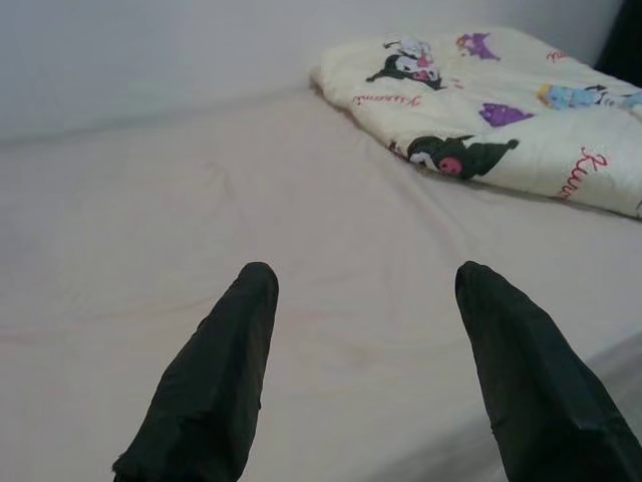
How far back from the lens is the point at column 480, row 72?
Answer: 1012 mm.
As seen in the photo, which lies farther from the camera: the point at column 550, row 146 or the point at column 21, row 356?
Answer: The point at column 550, row 146.
What depth would a depth sensor at the camera report for the point at column 263, row 112?
Answer: 949 mm.
How far is the point at column 306, row 368 to the point at column 263, row 112?
Answer: 654 mm.
Give me the range from the camera to the point at column 309, row 97.
Answer: 1001 mm.
Estimate depth: the point at column 358, row 53.
Answer: 1006 mm.
